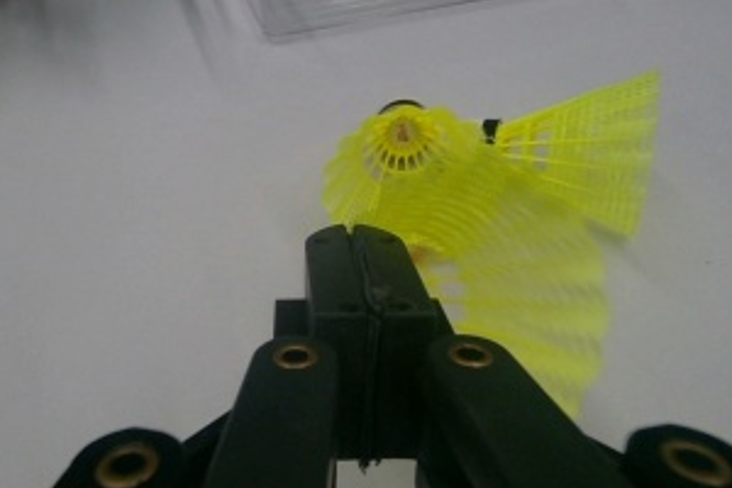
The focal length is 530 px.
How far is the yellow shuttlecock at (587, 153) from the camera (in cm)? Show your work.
True size ≈ 5.1 cm
Edges: (571, 101), (610, 227)
Size in the image = √((610 - 571)² + (227 - 101)²) = 132 px
Depth = focal length × true size / size in the image = 530 × 5.1 / 132 = 20.5 cm
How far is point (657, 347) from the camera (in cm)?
18.5
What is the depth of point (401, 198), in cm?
20.3
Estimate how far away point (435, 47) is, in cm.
30.9
